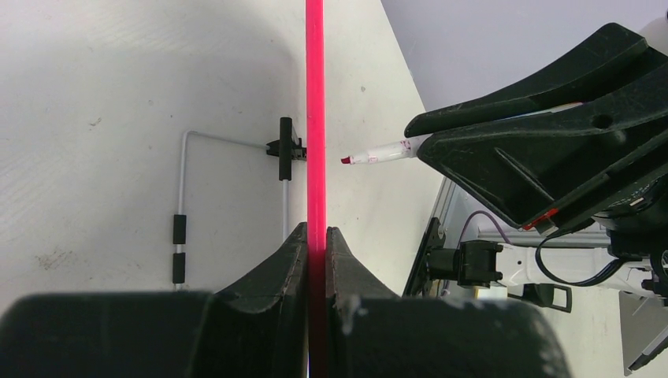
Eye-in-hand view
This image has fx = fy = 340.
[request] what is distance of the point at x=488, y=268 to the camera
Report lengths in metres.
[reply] 0.573
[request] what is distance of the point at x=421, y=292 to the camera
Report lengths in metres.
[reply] 0.655
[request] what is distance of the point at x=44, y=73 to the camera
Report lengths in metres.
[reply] 0.234
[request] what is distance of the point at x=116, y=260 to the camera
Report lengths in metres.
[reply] 0.262
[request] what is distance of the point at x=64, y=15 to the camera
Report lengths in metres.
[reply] 0.245
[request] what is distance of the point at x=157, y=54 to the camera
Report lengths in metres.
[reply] 0.296
